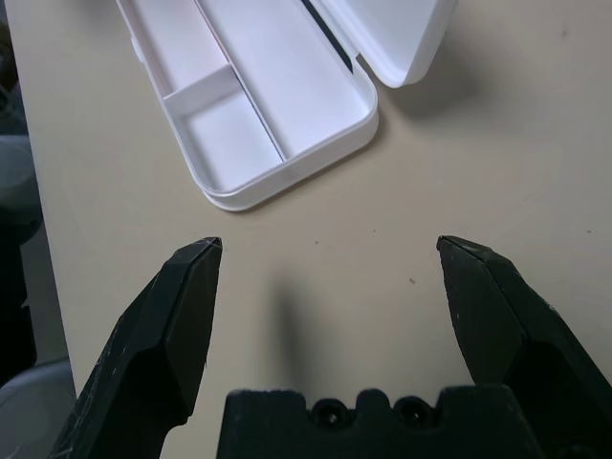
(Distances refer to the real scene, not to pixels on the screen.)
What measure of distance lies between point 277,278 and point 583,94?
14.7 cm

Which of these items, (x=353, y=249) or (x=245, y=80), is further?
(x=245, y=80)

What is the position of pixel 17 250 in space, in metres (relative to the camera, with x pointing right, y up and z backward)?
(-0.277, -0.021, -0.366)

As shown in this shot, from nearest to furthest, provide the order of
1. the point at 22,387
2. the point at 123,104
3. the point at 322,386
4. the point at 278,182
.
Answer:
1. the point at 322,386
2. the point at 278,182
3. the point at 123,104
4. the point at 22,387

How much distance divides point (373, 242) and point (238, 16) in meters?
0.137

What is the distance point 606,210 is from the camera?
13.8 cm

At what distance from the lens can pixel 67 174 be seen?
0.612 ft

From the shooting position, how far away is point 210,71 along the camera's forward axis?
0.187 meters

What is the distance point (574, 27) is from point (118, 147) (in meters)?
0.218

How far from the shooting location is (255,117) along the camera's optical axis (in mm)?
173

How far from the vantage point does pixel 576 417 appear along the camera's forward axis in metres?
0.067

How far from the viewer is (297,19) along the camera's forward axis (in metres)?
0.185

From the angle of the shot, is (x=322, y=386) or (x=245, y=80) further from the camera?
(x=245, y=80)

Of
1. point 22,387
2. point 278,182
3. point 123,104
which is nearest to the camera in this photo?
point 278,182

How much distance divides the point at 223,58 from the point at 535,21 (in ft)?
0.481

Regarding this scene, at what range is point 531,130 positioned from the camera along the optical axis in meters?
0.153

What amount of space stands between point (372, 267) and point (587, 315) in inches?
2.97

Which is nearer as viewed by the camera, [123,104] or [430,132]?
[430,132]

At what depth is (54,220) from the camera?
7.07 inches

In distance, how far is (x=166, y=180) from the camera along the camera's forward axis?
17.6 centimetres

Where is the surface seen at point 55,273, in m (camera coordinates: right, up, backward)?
(-0.111, -0.020, -0.170)

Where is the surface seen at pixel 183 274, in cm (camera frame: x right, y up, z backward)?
(-2.8, -1.1, -9.2)

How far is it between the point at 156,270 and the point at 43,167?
89mm
